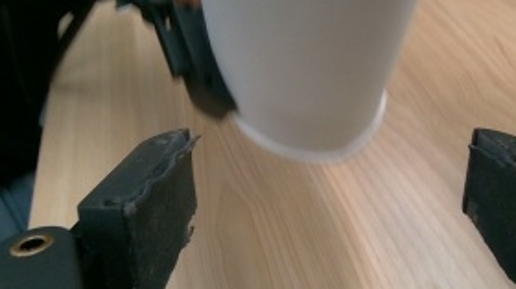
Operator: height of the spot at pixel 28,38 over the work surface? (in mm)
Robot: about 26 mm
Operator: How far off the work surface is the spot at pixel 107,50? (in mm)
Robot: about 0 mm
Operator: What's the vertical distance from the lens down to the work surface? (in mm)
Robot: about 196 mm
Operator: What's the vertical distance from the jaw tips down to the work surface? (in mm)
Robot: about 109 mm
